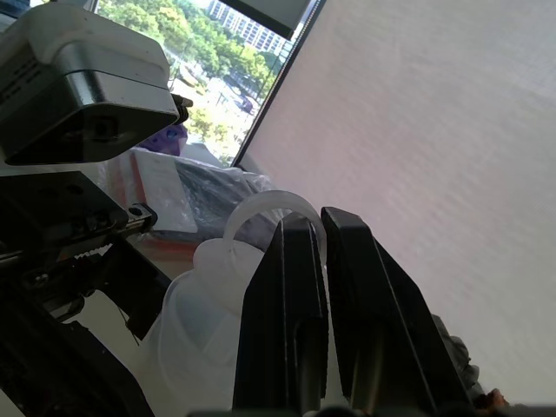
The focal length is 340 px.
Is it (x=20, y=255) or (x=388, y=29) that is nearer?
(x=20, y=255)

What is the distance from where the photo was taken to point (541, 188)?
512mm

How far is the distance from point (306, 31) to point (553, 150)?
1.746 ft

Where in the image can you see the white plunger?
(265, 214)

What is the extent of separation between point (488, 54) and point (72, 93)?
66.2 cm

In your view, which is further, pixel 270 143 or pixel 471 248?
pixel 270 143

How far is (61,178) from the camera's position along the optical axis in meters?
0.130

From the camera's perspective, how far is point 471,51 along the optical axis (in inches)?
22.62

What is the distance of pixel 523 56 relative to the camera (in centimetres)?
52.9

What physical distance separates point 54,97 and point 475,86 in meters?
0.651

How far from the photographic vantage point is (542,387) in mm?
514

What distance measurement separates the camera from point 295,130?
81.5 cm

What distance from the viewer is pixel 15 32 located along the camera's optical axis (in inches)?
3.54

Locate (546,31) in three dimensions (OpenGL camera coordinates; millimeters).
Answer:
(412, 266, -512)

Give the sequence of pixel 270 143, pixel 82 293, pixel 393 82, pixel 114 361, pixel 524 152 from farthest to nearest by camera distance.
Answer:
pixel 270 143
pixel 393 82
pixel 524 152
pixel 82 293
pixel 114 361

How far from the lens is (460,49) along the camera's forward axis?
58.4 cm

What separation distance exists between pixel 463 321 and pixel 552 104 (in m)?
0.368

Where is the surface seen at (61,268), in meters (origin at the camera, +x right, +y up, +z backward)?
(-0.082, -0.023, -0.130)
